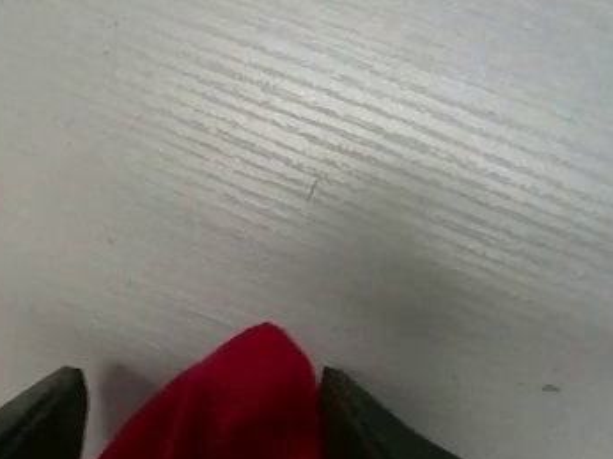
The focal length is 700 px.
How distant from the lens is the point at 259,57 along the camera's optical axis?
14.9cm

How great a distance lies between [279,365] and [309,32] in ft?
0.229

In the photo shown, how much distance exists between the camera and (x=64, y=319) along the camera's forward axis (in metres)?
0.155

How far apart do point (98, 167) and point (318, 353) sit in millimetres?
64

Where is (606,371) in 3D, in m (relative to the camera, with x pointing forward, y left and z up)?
(0.146, -0.061, -0.029)

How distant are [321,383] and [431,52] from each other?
0.071 metres

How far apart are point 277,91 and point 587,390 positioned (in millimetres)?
89

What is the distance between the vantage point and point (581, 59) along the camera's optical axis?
144mm

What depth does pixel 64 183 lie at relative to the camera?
15.4cm

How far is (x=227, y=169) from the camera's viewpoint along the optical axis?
15.1cm

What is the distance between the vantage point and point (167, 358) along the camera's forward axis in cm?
15.3

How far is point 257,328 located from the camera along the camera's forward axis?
5.91 inches

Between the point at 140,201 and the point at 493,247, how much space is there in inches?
2.97

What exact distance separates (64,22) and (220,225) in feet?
0.184

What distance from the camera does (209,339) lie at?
15.2 centimetres

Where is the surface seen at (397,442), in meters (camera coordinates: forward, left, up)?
(0.100, -0.013, -0.031)

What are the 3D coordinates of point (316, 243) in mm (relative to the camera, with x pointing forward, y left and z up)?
(150, -2, -3)

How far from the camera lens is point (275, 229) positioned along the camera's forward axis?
150mm
